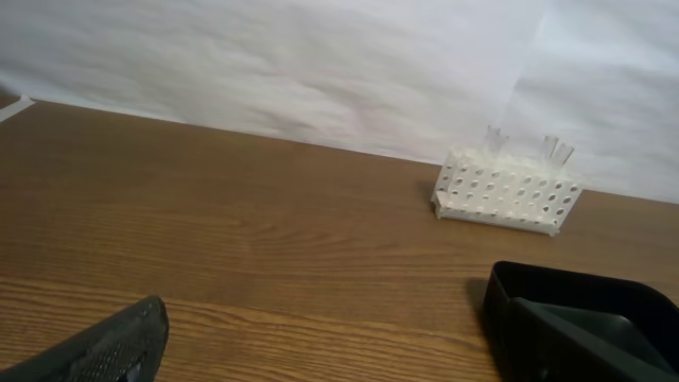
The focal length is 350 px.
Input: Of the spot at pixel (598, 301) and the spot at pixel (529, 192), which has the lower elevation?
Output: The spot at pixel (598, 301).
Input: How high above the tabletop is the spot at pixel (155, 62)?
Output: 10.0 centimetres.
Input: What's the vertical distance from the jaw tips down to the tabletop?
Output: 17.4 centimetres.
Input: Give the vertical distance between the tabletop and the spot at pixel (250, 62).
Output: 12.7 centimetres.
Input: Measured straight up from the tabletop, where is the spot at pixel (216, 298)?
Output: 0.0 centimetres.
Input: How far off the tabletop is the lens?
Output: 25.3 centimetres.
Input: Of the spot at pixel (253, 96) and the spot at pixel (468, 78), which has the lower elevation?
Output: The spot at pixel (253, 96).
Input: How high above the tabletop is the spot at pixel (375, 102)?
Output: 9.6 centimetres.
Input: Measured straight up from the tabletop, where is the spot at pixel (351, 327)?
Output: 0.0 centimetres.
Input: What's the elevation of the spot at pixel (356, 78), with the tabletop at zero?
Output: 13.0 centimetres.
